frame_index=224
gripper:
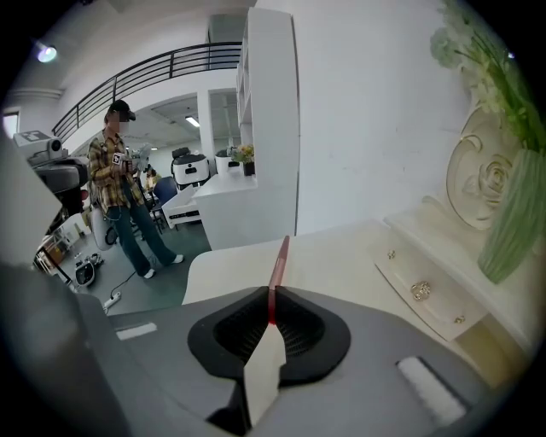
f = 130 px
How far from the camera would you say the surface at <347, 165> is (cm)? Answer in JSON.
{"value_cm": 35.9}
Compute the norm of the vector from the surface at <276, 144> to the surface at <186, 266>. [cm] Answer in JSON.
{"value_cm": 141.2}
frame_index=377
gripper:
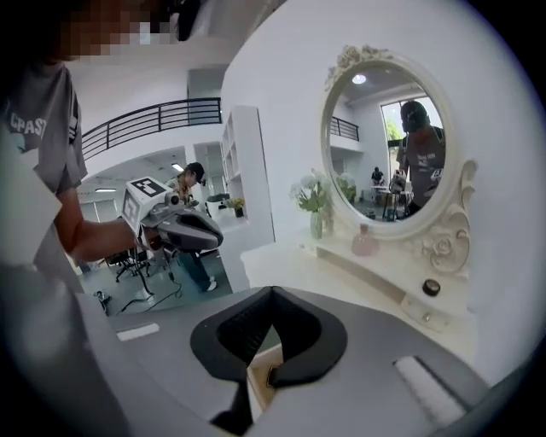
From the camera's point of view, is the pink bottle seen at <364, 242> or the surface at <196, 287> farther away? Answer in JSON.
{"value": "surface at <196, 287>"}
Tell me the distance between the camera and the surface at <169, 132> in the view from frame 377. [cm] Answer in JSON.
{"value_cm": 213.2}
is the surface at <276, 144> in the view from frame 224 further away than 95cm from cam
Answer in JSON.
{"value": false}
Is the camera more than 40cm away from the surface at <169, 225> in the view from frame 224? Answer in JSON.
{"value": true}
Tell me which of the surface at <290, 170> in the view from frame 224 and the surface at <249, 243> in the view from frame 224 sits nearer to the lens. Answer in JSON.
{"value": "surface at <290, 170> in the view from frame 224"}
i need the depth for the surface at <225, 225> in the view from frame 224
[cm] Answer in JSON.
{"value_cm": 76.9}
